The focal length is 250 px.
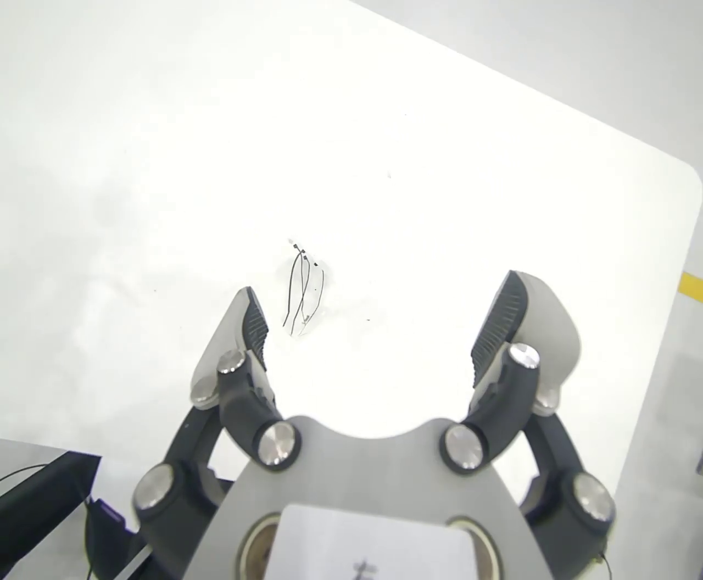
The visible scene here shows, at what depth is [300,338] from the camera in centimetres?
30.0

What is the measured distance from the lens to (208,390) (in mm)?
78

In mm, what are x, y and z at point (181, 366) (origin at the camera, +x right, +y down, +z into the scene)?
(-220, 110, 283)

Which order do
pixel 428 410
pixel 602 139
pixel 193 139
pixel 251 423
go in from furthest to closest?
1. pixel 602 139
2. pixel 428 410
3. pixel 193 139
4. pixel 251 423

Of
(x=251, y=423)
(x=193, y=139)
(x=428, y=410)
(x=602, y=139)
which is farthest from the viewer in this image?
(x=602, y=139)

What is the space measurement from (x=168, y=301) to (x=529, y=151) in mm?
496

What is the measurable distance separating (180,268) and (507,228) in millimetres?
414

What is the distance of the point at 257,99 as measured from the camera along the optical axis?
288 millimetres

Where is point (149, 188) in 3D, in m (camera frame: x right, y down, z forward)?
(-0.251, -0.093, 0.275)

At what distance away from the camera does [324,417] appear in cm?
30.6

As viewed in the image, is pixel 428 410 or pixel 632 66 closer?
pixel 428 410

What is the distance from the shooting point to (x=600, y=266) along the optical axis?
356 millimetres

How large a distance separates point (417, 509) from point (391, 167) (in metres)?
0.319

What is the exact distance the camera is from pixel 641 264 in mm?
365

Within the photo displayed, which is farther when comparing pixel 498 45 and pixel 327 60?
pixel 498 45

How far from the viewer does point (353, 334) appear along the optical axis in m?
0.309

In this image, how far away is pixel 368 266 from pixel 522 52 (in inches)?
14.30

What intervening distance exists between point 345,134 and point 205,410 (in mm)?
312

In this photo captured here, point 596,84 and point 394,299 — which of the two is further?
point 596,84

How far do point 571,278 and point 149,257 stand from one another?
54.3cm

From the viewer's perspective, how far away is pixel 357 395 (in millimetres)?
311

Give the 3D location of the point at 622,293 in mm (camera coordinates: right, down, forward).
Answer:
(369, 32, 361)

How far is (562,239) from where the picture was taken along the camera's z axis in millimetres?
347
